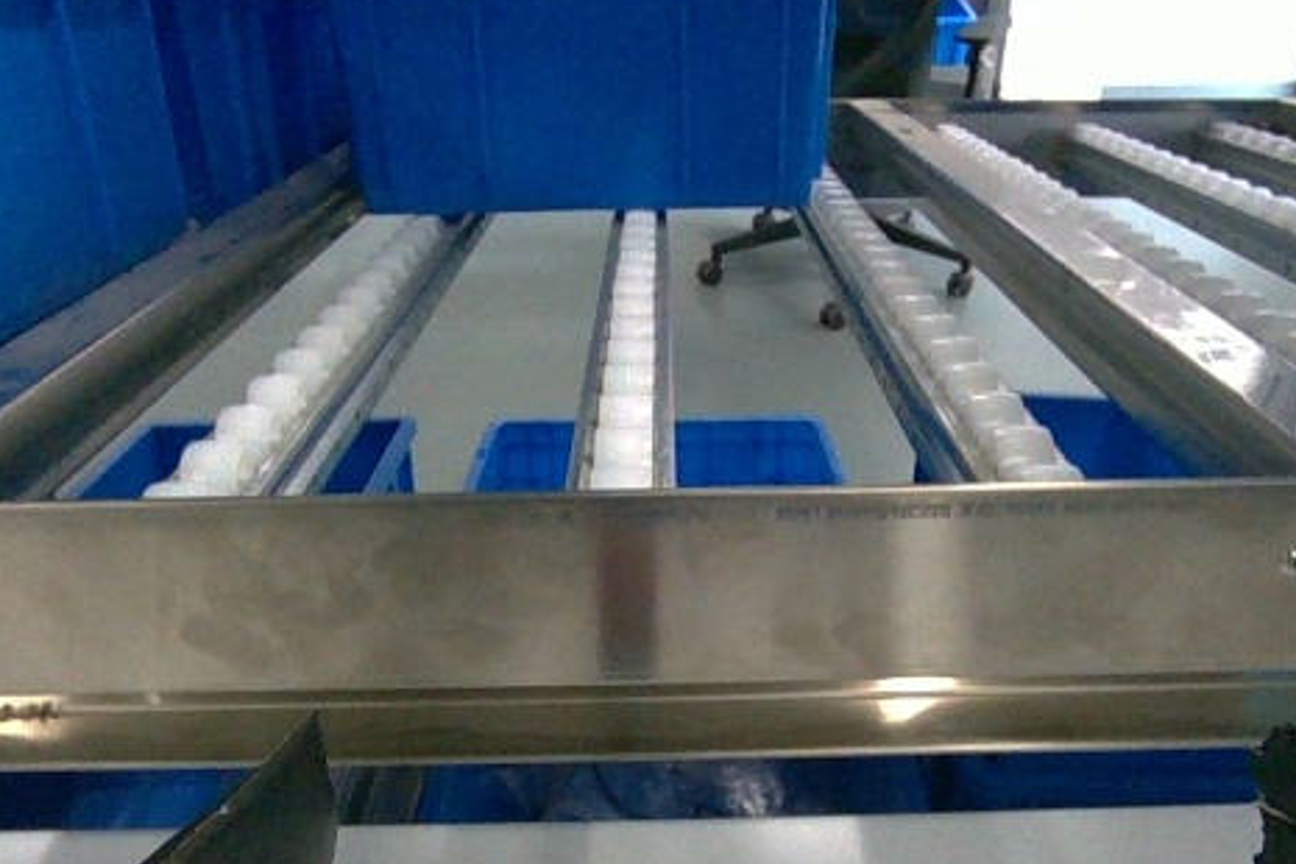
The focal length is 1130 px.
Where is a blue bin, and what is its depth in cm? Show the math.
Location: (530, 73)
Opposite edges: (349, 77), (829, 66)
Apparent size = √((829 - 349)² + (77 - 66)²) = 480 px
Physical size ≈ 31.3 cm
Distance = focal length · physical size / apparent size = 1130 · 31.3 / 480 = 73.7 cm
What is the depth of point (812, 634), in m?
0.334
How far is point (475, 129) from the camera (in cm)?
74.5
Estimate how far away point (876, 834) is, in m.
0.433
